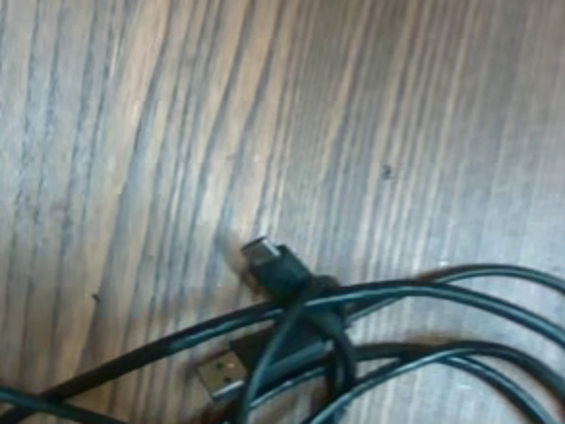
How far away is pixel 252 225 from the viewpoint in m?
0.20

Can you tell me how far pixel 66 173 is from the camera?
18.1 cm

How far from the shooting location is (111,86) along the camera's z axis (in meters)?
0.19

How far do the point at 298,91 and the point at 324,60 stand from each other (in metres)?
0.01

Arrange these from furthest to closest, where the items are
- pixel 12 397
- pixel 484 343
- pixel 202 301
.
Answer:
pixel 484 343 > pixel 202 301 > pixel 12 397

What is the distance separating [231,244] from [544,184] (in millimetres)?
113

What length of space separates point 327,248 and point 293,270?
16 mm

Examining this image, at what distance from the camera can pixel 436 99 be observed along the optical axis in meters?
0.22

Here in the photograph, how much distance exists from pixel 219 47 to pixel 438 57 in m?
0.07

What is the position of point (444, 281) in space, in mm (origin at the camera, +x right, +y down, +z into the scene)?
(53, 24, 214)

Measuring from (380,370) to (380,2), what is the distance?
0.12m

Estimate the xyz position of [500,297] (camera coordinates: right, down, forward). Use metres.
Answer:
(0.074, 0.029, 0.221)

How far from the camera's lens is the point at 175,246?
18.9cm

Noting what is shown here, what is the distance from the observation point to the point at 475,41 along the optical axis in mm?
222

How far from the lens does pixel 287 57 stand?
202 mm

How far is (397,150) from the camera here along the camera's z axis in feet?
0.69

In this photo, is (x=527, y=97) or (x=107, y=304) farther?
(x=527, y=97)

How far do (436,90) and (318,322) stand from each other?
8.7cm

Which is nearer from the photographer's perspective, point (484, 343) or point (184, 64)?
point (184, 64)

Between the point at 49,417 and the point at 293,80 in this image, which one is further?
the point at 293,80

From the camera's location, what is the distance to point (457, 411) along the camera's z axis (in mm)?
215

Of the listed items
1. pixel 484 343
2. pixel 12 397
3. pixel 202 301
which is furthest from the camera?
pixel 484 343

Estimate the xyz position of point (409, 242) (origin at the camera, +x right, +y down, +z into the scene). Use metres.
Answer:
(0.041, 0.011, 0.212)
